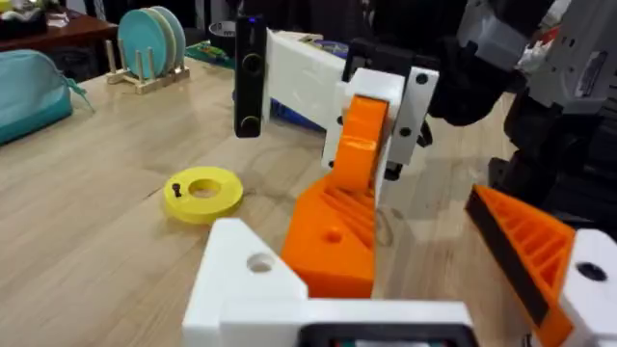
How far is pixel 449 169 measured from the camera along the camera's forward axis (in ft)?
1.762

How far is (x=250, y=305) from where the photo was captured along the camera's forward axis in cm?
12.2

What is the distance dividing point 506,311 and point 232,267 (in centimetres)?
31.6

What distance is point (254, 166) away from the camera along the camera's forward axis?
1.583 feet

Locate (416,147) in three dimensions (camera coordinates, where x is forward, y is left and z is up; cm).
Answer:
(58.0, -18.4, 4.8)

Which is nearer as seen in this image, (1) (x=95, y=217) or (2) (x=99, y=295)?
(2) (x=99, y=295)

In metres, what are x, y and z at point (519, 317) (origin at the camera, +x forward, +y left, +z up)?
(0.334, -0.203, -0.134)

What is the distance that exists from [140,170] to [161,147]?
0.057 m

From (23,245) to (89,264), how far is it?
0.070 m

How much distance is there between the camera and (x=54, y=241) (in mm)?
342

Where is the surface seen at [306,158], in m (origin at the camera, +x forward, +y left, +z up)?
(0.513, 0.000, 0.027)

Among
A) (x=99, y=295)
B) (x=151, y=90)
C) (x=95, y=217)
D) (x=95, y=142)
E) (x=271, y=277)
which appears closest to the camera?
(x=271, y=277)

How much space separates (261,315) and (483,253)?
1.215ft

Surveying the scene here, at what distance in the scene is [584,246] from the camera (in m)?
0.151

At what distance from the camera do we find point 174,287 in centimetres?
31.6

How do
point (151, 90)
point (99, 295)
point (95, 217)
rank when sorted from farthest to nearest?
point (151, 90) → point (95, 217) → point (99, 295)

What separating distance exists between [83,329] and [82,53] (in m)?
2.063

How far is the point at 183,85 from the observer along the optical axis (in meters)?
0.673

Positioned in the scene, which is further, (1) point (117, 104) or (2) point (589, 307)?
(1) point (117, 104)

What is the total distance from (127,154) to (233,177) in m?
0.158

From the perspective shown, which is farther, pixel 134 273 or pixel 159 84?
pixel 159 84

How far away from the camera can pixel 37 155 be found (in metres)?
0.447

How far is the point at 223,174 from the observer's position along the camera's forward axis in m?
0.434
